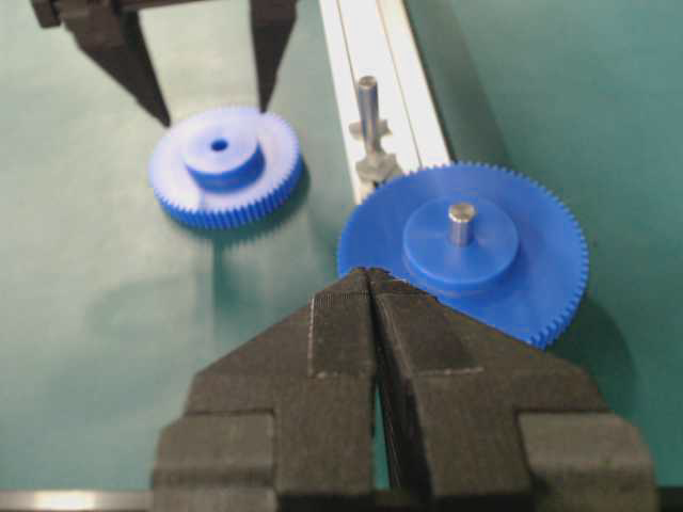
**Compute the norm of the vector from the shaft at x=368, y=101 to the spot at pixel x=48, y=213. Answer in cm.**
About 23.5 cm.

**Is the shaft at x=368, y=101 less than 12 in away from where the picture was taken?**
No.

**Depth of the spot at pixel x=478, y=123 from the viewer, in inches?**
About 18.7 in.

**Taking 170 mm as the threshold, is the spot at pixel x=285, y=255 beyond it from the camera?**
Yes.

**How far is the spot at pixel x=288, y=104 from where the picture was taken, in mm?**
About 510 mm.

